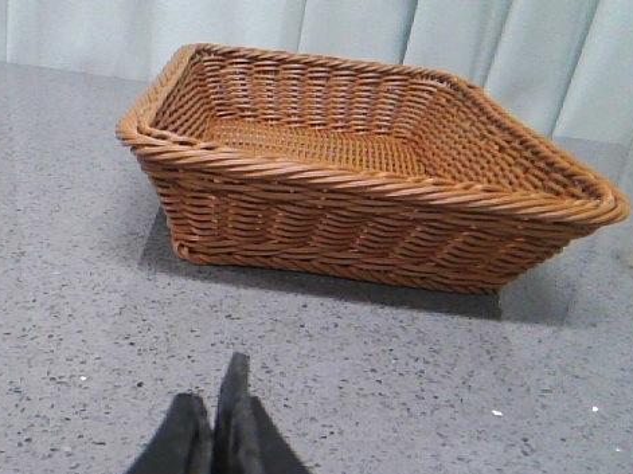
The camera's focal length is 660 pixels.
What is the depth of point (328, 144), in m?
0.549
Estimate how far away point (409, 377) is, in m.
0.269
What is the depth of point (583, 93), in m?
0.734
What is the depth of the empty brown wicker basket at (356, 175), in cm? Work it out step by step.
True size ~ 22.9 cm
Edge pixels: (122, 144), (626, 201)
Size in the image = sqrt((626 - 122)**2 + (201 - 144)**2) = 507 px
Depth = focal length * true size / size in the image = 660 * 22.9 / 507 = 29.8 cm
